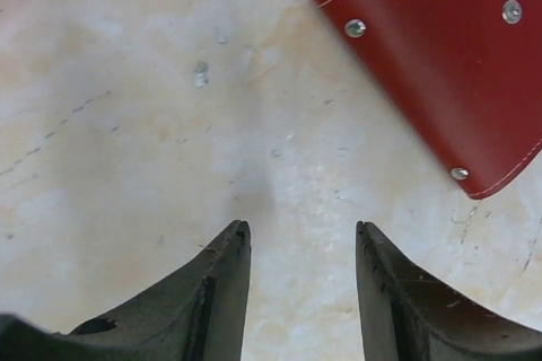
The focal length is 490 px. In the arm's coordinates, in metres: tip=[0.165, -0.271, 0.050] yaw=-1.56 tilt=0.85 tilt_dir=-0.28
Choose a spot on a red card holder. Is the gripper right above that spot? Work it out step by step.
Red card holder: pixel (442, 1)
Going straight down, the gripper lands at: (268, 215)
Error right in the image ≈ 0.058 m
Error up in the image ≈ 0.079 m
Image right, in the arm's axes = (cos(yaw), sin(yaw)) = (cos(-1.56), sin(-1.56)) = (0.011, -1.000)
Image up, in the arm's axes = (-sin(yaw), cos(yaw)) = (1.000, 0.011)
Move = error right · image right + error up · image up = 0.058 · (0.011, -1.000) + 0.079 · (1.000, 0.011) = (0.080, -0.057) m
Target = tip + move = (0.165, -0.271) + (0.080, -0.057) = (0.245, -0.328) m
Length of the move = √(0.080² + (-0.057)²) = 0.098 m
Lined up (within 0.02 m)? 0.098 ≥ 0.02, so no
